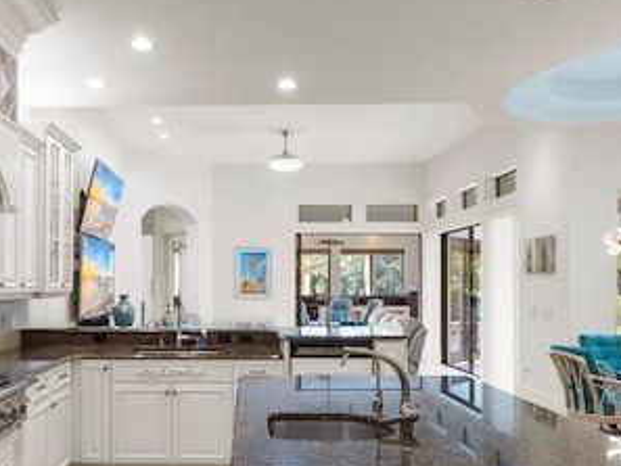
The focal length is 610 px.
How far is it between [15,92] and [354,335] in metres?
2.85

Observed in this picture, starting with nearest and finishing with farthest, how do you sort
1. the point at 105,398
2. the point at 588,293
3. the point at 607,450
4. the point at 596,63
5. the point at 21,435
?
1. the point at 607,450
2. the point at 21,435
3. the point at 105,398
4. the point at 596,63
5. the point at 588,293

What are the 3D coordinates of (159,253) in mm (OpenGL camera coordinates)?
(-2591, -366, -10167)

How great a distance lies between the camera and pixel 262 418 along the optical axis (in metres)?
2.09

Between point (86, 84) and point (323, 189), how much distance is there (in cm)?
578

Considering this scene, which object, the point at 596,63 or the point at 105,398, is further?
the point at 596,63

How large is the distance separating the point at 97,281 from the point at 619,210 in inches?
210

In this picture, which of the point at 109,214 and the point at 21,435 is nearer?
the point at 21,435

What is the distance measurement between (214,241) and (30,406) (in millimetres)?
6127

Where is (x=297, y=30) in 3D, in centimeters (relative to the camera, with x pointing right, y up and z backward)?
(-9, 111, -350)

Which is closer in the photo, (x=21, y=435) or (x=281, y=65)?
(x=21, y=435)

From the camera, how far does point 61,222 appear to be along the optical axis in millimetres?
4583

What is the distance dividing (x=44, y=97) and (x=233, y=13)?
1.98 m

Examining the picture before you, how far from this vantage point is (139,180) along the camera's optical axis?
8545 mm

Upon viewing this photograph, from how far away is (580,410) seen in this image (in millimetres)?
5010

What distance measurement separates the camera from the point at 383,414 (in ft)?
7.03

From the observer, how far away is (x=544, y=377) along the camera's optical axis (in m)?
6.59

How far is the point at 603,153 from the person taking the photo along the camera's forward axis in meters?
6.50

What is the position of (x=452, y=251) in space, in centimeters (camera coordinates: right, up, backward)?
(209, -32, -962)

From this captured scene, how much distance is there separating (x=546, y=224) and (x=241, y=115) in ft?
11.1

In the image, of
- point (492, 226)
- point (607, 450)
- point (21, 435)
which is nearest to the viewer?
point (607, 450)

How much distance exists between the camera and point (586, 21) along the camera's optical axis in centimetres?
360

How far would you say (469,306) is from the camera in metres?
9.23
